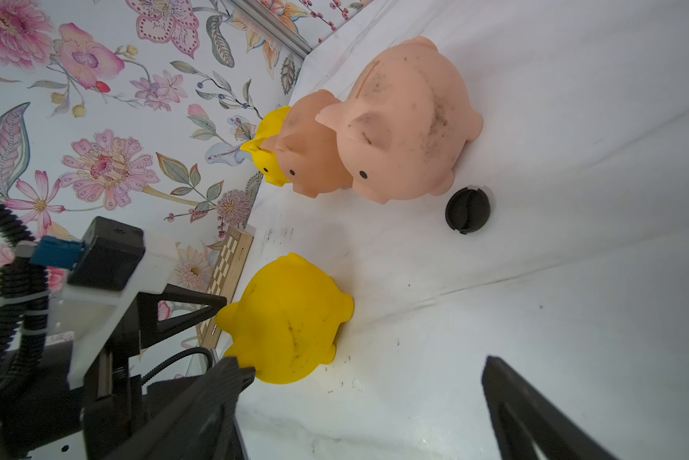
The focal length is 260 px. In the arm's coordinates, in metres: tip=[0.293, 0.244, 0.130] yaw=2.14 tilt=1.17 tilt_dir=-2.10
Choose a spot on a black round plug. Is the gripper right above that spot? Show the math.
Black round plug: pixel (466, 209)
Spot straight below the gripper: (498, 379)
Error right in the image ≈ 0.006 m (as if seen from straight overhead; perspective puts the point's pixel left of the landing spot)
Error up in the image ≈ 0.110 m
Image right, in the arm's axes = (cos(yaw), sin(yaw)) = (cos(2.14), sin(2.14)) = (-0.539, 0.842)
Image up, in the arm's axes = (-sin(yaw), cos(yaw)) = (-0.842, -0.539)
Move = error right * image right + error up * image up = 0.006 * (-0.539, 0.842) + 0.110 * (-0.842, -0.539) = (-0.096, -0.054) m
New position = tip + move = (0.293, 0.244) + (-0.096, -0.054) = (0.197, 0.190) m
Distance to move = sqrt((-0.096)^2 + (-0.054)^2) = 0.110 m
Lined up (within 0.02 m)? 0.110 >= 0.02, so no
